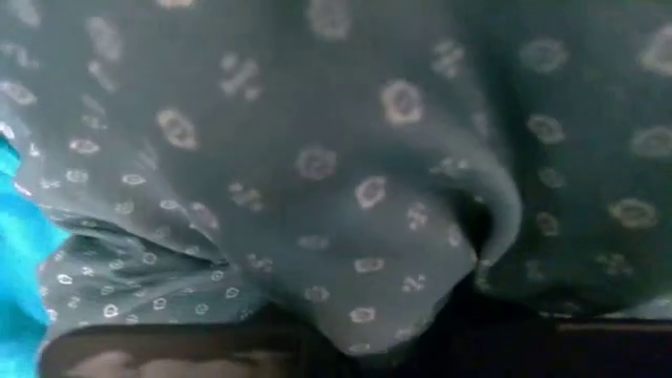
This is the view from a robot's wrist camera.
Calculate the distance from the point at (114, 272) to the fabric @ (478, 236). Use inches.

Approx. 3 inches

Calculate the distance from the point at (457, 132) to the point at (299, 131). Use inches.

Approx. 1 inch

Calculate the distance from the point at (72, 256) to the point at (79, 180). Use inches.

Approx. 1 inch

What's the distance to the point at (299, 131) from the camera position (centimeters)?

Approx. 6 centimeters

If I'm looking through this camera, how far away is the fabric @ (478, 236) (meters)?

Approx. 0.07 meters

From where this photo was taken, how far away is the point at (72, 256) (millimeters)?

Approx. 85 millimeters

